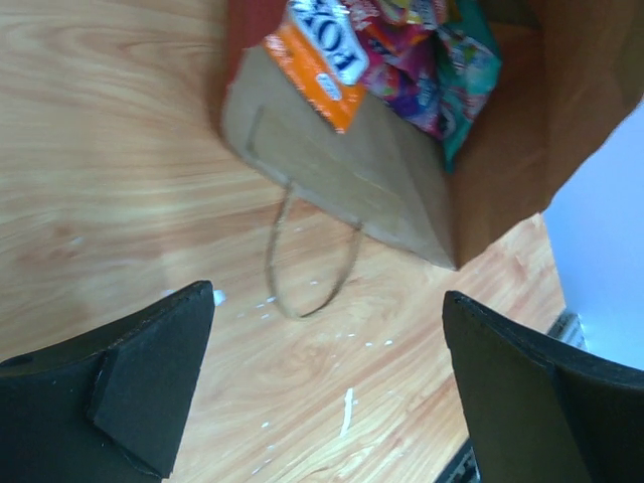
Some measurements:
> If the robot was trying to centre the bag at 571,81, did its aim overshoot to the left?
yes
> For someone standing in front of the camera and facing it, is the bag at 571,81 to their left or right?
left
